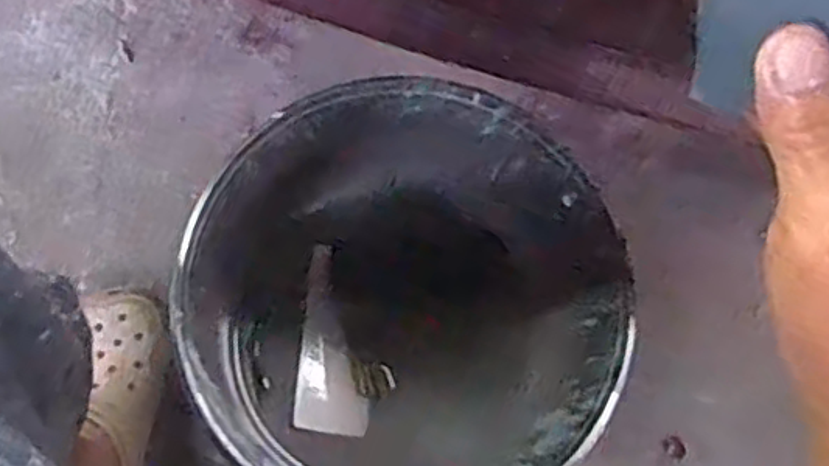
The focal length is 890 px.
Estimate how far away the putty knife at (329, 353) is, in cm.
77.5
